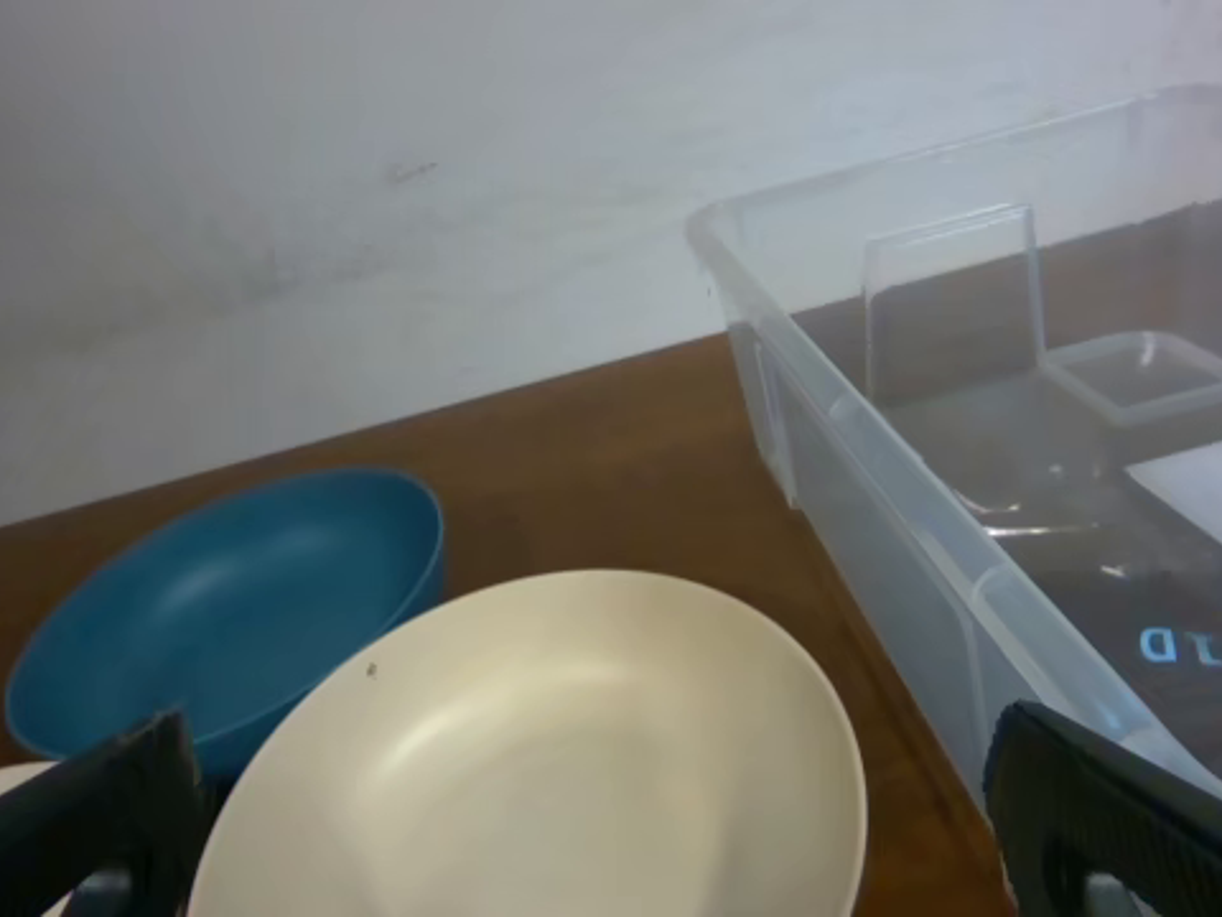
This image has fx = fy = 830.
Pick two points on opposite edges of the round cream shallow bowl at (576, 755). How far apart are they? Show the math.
Real size ≈ 19.5 cm
Edge pixels: (266, 743), (854, 743)
Apparent size = 854 − 266 = 588 px
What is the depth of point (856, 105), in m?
0.564
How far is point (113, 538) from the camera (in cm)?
56.1
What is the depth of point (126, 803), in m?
0.081
